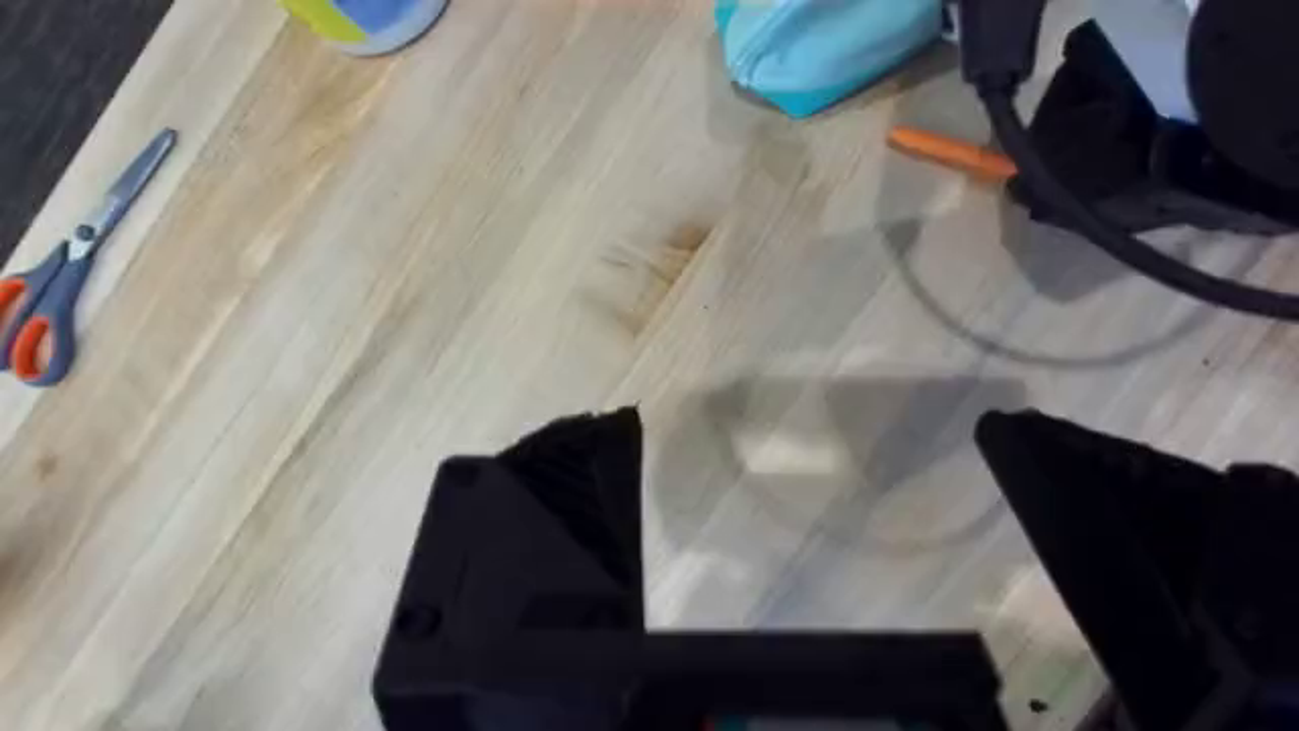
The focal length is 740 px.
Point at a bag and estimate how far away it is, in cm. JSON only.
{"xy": [808, 49], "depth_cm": 35.2}
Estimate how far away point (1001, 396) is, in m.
0.369
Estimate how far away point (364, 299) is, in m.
0.456
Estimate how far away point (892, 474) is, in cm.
37.8
